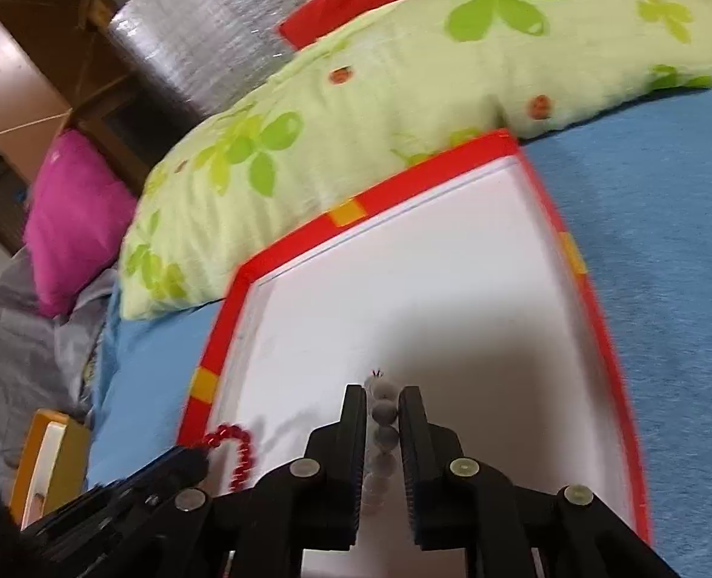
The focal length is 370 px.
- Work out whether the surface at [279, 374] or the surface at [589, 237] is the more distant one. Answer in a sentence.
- The farther one is the surface at [279, 374].
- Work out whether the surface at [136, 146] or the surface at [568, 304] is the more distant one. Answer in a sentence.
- The farther one is the surface at [136, 146].
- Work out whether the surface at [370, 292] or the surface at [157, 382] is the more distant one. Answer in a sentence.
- The farther one is the surface at [157, 382].
